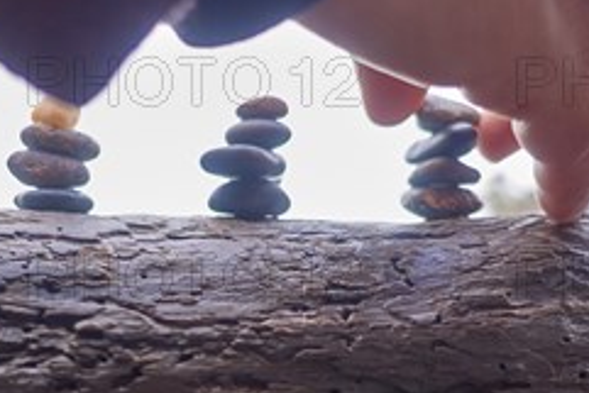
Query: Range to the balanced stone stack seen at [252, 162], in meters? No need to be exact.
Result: It's 0.76 meters away.
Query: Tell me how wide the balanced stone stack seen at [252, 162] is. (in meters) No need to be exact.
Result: roughly 0.04 meters
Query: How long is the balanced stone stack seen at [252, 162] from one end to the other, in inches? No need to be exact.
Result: It comes to about 2 inches.
